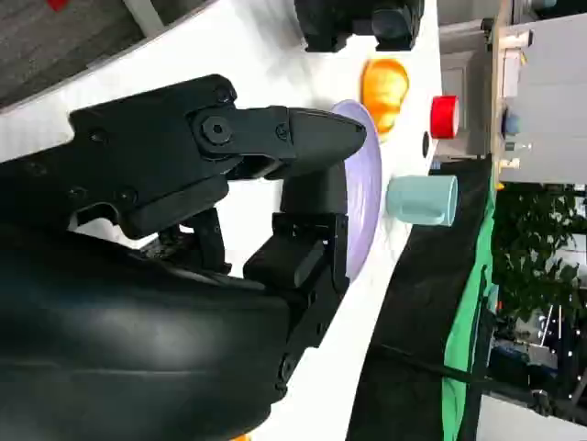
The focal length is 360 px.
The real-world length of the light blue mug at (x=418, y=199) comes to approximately 4.2 in.
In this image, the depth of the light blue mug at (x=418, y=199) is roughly 21.2 in.
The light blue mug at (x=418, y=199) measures 3.0 in across.
